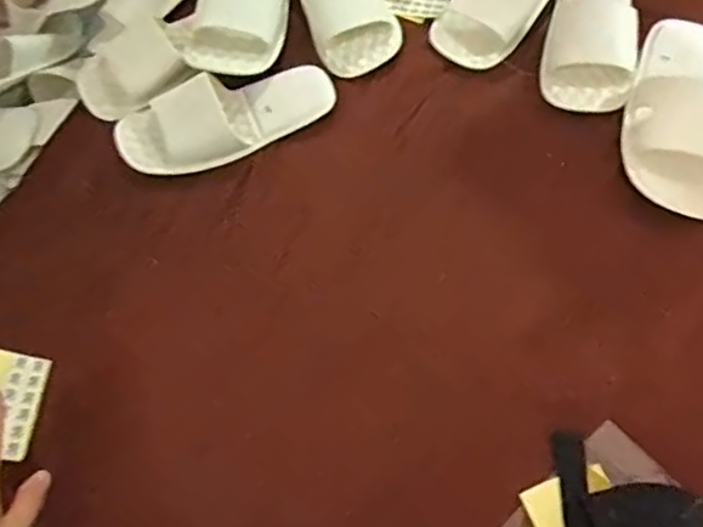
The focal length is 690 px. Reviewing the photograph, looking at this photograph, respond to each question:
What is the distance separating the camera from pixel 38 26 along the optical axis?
886 millimetres

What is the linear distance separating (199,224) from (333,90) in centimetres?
21.3

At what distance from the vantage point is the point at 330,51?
2.606 feet

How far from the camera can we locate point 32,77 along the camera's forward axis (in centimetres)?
86.1

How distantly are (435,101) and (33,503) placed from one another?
21.39 inches

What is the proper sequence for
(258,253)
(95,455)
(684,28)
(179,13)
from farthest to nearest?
(179,13)
(684,28)
(258,253)
(95,455)

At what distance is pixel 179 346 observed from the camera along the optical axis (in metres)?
0.651

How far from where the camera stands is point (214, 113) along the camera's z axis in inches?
29.63

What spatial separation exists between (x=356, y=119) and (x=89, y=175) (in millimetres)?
291

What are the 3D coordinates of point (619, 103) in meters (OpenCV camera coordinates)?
(0.301, -0.179, 0.741)

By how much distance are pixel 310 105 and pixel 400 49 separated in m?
0.140

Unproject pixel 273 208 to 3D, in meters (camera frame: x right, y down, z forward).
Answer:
(-0.082, -0.060, 0.730)

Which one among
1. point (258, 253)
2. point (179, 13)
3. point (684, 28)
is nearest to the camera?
point (258, 253)

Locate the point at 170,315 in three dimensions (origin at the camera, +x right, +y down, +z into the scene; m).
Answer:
(-0.171, 0.047, 0.669)

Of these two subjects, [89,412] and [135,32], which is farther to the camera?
[135,32]

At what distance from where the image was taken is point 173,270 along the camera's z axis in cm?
68.9

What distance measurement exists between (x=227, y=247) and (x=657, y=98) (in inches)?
18.61

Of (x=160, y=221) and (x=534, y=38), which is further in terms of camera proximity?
(x=534, y=38)

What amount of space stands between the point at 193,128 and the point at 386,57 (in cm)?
24.0

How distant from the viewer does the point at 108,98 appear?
2.593ft

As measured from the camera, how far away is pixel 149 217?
2.351ft

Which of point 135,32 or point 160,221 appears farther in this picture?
point 135,32

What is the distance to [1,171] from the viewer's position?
827 millimetres
